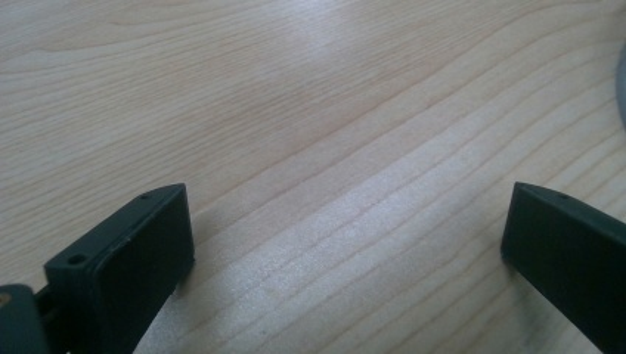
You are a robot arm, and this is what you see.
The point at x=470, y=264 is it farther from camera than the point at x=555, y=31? nope
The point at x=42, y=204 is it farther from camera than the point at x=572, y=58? nope
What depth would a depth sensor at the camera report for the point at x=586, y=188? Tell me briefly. 10.5 centimetres.
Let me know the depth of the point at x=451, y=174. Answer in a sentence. The point at x=451, y=174 sits about 10.7 centimetres away.
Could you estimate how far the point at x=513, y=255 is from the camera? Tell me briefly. 9.1 centimetres or so.
